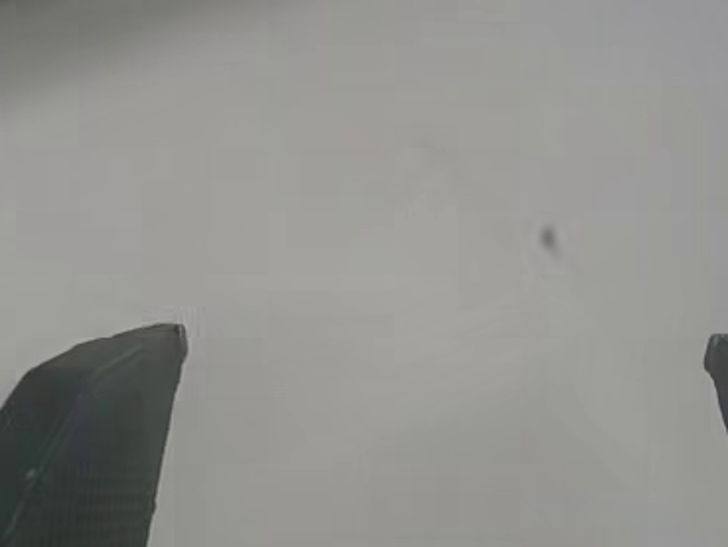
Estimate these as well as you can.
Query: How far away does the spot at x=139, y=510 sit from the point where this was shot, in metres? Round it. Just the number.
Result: 0.08
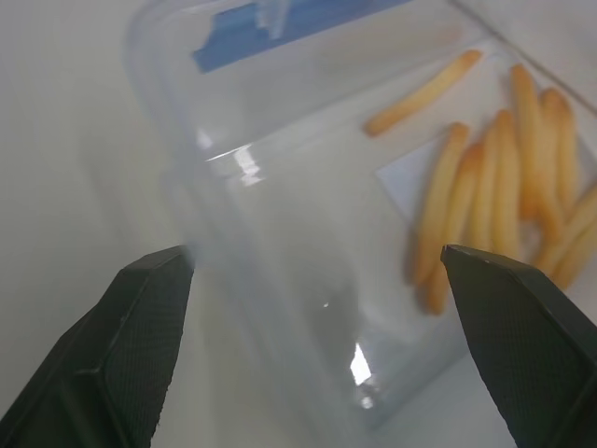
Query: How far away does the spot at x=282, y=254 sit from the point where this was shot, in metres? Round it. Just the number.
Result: 0.14
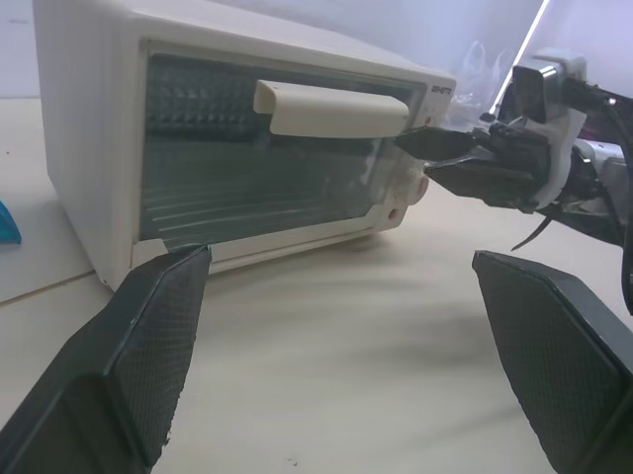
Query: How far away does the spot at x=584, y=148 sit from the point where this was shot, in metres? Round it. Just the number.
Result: 0.29
